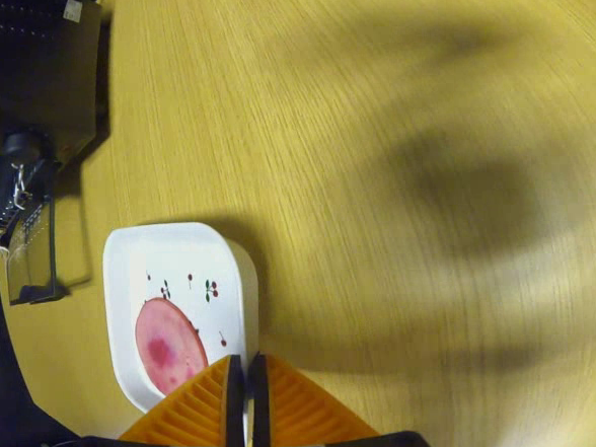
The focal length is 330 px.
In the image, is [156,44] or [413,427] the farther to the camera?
[156,44]

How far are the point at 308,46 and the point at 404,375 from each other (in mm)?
223

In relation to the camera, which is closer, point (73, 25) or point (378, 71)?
point (378, 71)

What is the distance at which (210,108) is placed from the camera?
0.685 ft

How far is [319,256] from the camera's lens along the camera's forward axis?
0.17 meters

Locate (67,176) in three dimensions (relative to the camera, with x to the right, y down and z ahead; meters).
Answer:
(-0.263, -0.062, 0.304)

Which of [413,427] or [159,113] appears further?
[159,113]

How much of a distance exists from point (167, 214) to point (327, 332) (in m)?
0.14

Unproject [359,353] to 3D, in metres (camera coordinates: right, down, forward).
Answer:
(0.034, 0.077, 0.155)

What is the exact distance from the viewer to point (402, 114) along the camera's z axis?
0.502 feet

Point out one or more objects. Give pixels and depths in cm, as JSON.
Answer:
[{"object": "wooden table", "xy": [405, 152], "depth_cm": 15.2}, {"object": "black toaster oven", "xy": [5, 106], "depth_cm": 16.3}, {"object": "white square plate", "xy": [193, 258], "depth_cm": 18.3}]

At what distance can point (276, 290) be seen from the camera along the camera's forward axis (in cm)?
17.9

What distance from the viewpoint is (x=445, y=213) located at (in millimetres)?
142

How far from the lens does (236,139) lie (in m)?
0.20

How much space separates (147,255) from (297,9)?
0.23 meters

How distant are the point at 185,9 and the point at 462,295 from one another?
34.3 cm

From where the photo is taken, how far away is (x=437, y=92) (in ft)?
0.47

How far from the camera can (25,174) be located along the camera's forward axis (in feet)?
0.78
